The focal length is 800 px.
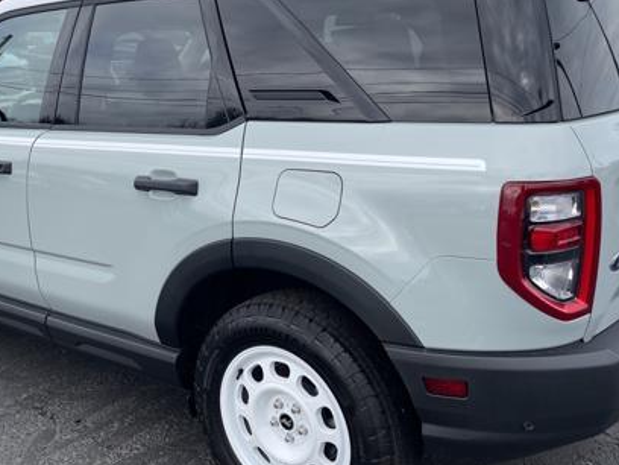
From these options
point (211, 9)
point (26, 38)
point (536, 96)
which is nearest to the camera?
point (536, 96)

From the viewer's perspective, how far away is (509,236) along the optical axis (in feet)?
6.96

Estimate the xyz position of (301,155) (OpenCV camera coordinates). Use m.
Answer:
(-0.03, -0.23, 2.43)

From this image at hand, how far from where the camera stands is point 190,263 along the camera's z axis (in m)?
2.72

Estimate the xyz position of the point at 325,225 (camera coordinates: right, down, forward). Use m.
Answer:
(0.05, -0.02, 2.37)

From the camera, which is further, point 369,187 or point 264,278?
point 264,278

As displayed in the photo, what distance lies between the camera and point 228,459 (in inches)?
112

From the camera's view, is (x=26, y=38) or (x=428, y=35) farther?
(x=26, y=38)

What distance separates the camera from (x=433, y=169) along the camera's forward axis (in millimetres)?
2202

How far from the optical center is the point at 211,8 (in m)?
2.75

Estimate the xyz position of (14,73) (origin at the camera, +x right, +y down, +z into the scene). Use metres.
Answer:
(-1.32, -0.71, 3.46)

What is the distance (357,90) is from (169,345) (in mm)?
1211

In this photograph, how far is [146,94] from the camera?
9.66ft

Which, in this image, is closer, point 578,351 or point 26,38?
point 578,351

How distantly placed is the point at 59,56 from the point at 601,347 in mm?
2328

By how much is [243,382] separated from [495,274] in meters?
1.01

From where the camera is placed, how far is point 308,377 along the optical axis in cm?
256

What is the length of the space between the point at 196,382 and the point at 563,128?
1518 mm

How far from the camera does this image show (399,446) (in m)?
2.45

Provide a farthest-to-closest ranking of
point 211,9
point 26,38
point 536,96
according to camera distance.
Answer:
point 26,38 → point 211,9 → point 536,96

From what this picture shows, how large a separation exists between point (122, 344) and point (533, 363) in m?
1.58

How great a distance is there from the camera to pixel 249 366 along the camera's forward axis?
2.71 meters

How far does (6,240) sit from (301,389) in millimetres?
1606
